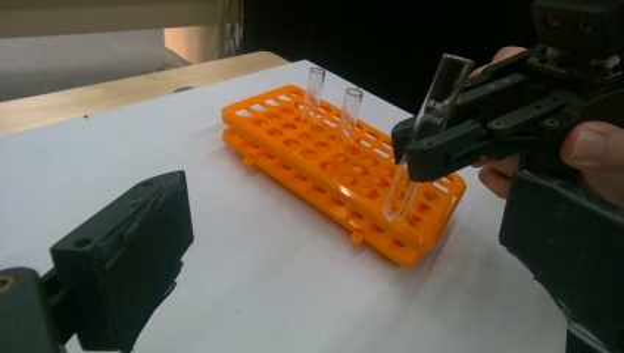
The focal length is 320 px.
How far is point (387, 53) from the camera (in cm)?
114.4
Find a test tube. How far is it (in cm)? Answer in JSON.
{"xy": [454, 68], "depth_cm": 15.3}
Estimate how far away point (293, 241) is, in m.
0.284
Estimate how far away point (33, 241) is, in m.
0.232
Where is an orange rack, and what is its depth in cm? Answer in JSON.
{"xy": [339, 175], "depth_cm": 29.1}
